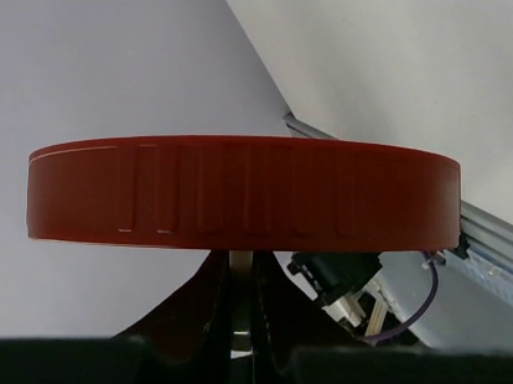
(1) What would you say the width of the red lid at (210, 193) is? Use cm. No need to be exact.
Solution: Around 2 cm, I'd say.
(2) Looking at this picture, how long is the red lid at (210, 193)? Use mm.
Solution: It's about 98 mm long.
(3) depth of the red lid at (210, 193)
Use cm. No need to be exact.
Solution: The red lid at (210, 193) sits about 8 cm away.
